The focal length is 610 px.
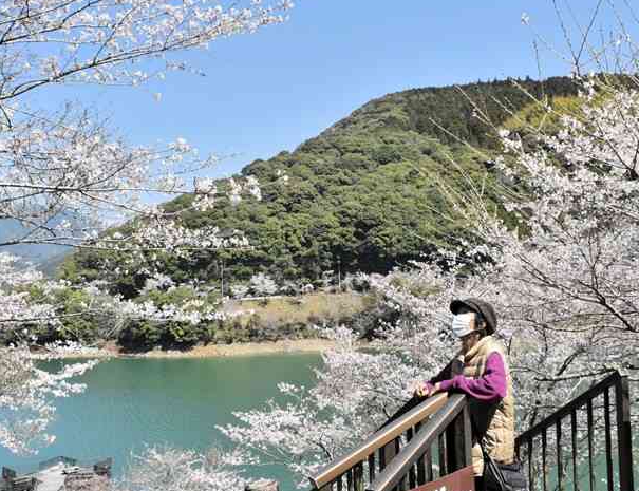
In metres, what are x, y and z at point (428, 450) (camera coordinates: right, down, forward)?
(0.33, 0.62, 1.90)

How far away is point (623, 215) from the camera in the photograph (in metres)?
3.89

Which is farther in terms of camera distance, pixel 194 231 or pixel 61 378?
pixel 61 378

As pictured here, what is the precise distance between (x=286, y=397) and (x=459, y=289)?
16.5 metres

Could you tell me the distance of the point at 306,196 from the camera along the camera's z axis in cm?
5400

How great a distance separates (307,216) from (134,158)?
48.1 meters

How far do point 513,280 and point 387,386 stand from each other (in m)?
4.78

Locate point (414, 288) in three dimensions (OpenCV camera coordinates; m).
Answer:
(2.41, 1.09, 15.74)

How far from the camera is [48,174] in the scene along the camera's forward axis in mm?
3452

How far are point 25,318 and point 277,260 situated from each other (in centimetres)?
4506

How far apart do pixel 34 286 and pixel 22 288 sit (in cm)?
38

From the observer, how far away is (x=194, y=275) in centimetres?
5015

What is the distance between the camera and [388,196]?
4787 cm

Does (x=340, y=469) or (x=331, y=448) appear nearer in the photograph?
(x=340, y=469)

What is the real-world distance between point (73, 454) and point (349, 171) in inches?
1565

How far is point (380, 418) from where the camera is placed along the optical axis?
34.2ft

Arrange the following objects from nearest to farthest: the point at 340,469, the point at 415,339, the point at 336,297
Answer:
the point at 340,469 < the point at 415,339 < the point at 336,297

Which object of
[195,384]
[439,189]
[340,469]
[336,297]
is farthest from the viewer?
[336,297]

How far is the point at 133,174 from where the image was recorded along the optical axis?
3.70 meters

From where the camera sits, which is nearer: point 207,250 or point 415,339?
point 207,250

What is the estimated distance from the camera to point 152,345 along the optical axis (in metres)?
38.0

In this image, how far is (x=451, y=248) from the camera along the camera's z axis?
8958 millimetres

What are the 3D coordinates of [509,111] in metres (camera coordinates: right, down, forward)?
(1.17, -0.83, 3.79)
